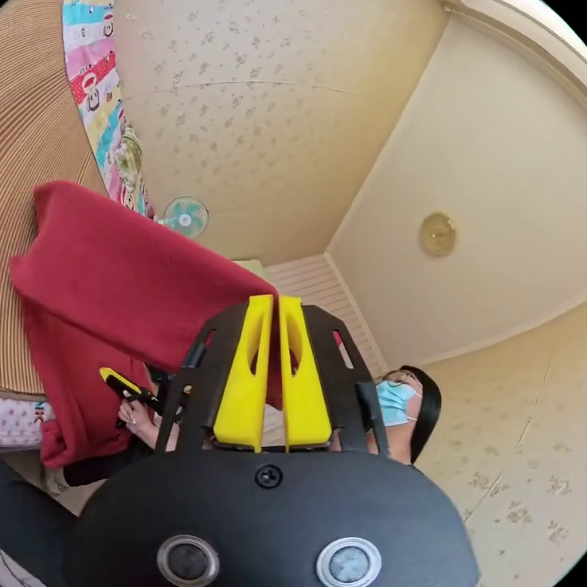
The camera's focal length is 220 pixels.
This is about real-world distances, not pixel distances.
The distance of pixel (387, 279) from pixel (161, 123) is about 108.8 in.
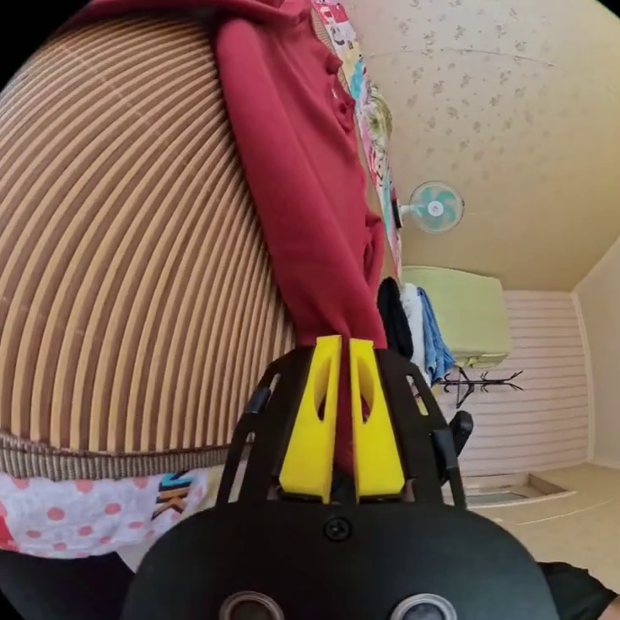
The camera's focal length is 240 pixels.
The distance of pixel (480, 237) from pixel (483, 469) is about 94.0 in.
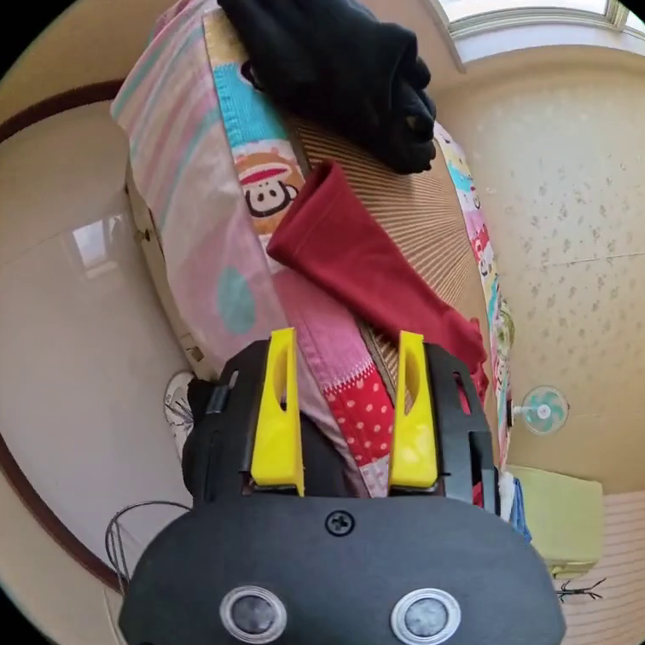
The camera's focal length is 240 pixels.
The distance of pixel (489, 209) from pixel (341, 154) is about 59.4 in.
